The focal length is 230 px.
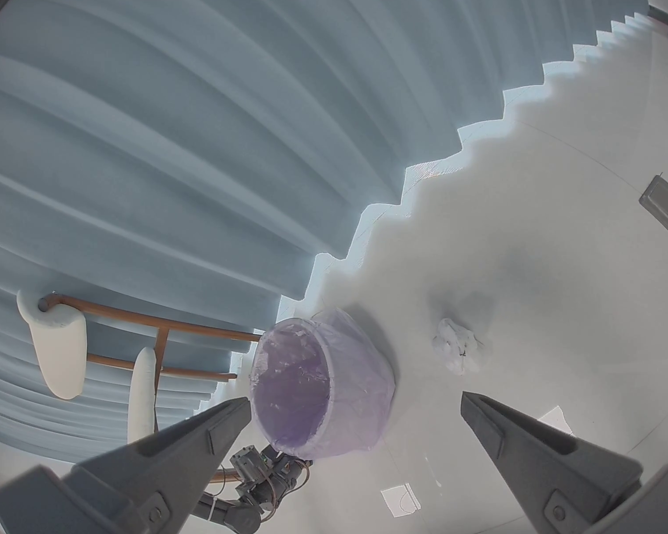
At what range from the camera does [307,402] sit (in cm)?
45.7

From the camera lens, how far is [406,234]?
1.970 feet

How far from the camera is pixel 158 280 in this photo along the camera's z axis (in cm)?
54.3

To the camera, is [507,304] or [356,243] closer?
[507,304]

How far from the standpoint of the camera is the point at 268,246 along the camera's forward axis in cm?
66.3

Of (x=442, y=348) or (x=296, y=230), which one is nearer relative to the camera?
(x=442, y=348)

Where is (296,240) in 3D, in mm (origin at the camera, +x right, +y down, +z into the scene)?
(-114, -79, 687)

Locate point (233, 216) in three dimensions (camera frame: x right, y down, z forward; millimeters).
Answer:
(-262, -135, 574)

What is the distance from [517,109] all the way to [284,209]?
2.399 feet

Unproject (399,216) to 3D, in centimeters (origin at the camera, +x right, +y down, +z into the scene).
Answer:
(18.8, -14.9, 64.0)

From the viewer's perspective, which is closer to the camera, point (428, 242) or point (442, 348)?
point (442, 348)

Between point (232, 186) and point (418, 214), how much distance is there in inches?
18.35

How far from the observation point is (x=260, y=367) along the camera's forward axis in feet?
1.430

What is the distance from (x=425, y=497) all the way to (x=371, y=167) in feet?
2.527

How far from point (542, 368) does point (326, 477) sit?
24.53 inches

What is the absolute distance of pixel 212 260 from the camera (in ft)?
1.832

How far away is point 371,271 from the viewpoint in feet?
2.096

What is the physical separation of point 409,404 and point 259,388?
12.97 inches

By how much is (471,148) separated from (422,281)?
0.417m

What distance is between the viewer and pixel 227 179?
1.430 ft

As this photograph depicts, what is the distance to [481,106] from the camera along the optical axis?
1.548 ft
